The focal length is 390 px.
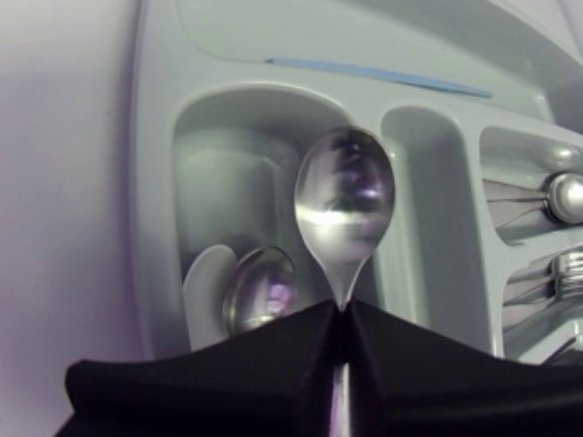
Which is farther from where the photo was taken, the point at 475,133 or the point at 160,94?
the point at 475,133

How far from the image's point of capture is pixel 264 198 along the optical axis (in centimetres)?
14.0

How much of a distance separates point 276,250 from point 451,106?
0.088 meters

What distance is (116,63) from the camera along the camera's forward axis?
0.123 m

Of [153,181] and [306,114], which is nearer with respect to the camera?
[153,181]

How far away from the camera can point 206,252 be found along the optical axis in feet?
0.393

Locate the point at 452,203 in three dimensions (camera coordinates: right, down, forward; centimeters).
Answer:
(6.3, -0.6, 14.3)

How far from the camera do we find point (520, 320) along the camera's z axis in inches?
8.17

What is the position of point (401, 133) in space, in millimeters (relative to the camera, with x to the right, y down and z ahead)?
(44, -34, 147)

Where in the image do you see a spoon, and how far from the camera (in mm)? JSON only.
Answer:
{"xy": [347, 191], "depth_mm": 100}

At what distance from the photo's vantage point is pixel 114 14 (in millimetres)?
124

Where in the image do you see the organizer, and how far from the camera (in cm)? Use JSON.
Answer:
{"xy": [327, 5], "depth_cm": 17.1}

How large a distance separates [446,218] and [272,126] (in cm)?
7.7

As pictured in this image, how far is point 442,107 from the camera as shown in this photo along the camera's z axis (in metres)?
0.137

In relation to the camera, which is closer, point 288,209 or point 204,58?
point 204,58

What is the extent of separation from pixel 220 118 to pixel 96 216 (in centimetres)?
5.1

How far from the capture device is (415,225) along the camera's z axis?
0.157 m

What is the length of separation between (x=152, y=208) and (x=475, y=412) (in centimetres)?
8.3

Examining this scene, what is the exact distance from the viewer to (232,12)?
0.147m
